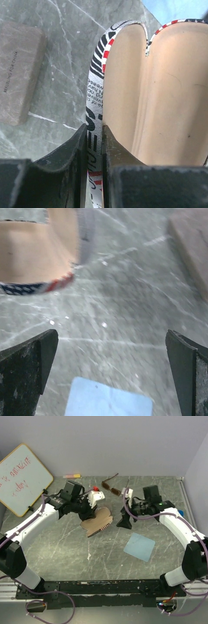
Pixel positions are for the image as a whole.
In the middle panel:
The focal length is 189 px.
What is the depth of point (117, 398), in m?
0.297
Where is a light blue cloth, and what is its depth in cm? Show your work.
Location: (107, 401)
Endpoints: (68, 396), (146, 396)
Apparent size = 146 - 68 = 78 px
Actual size ~ 12.6 cm
Depth = focal length * actual size / apparent size = 189 * 12.6 / 78 = 30.5 cm
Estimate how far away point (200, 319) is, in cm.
30.5
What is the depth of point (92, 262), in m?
0.346
